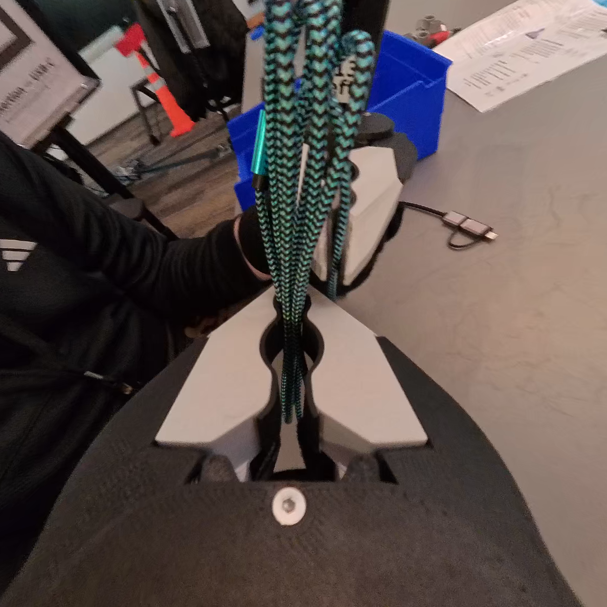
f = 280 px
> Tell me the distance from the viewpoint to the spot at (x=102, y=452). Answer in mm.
Roughly 58mm from the viewpoint.
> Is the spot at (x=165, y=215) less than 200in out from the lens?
yes
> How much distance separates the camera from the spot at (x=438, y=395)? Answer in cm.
Its depth is about 8cm.
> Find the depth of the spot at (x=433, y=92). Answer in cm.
I'd say 34cm.
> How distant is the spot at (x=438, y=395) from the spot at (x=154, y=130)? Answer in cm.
Estimated: 461cm.
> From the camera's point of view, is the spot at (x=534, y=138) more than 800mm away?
no
